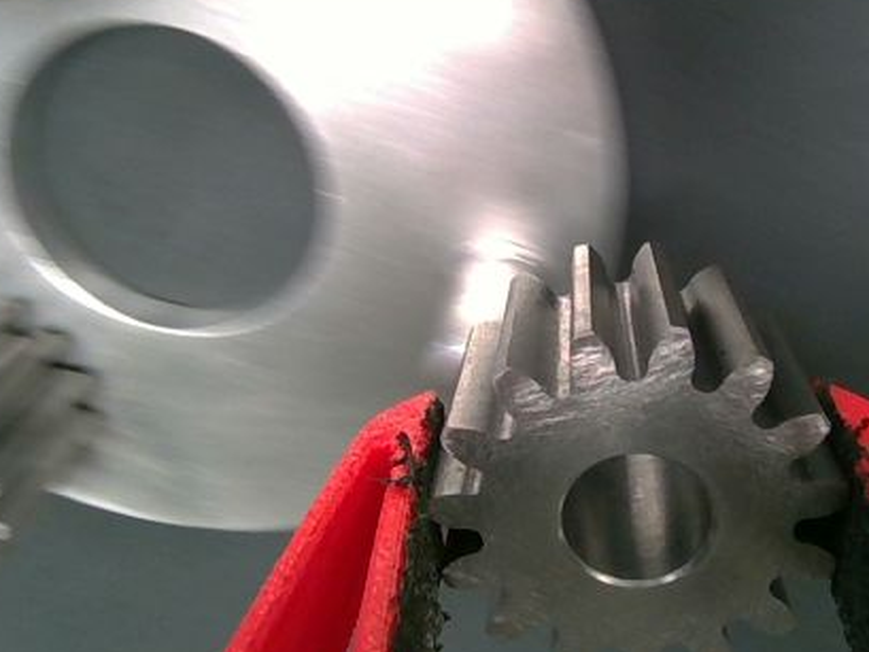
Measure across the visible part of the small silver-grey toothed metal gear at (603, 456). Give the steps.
Physical span ≈ 3.9 cm
Endpoints: (445, 431), (842, 495)
Span in the image = √((842 − 445)² + (495 − 431)²) = 402 px
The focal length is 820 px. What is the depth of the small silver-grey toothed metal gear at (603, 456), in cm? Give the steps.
Depth = focal length × physical span / span in the image = 820 × 3.9 / 402 = 8.0 cm
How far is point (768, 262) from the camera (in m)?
0.134
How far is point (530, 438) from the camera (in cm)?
7.8
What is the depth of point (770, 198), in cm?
13.0
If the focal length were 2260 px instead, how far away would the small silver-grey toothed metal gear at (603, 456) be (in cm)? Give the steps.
Depth = focal length × physical span / span in the image = 2260 × 3.9 / 402 = 21.9 cm
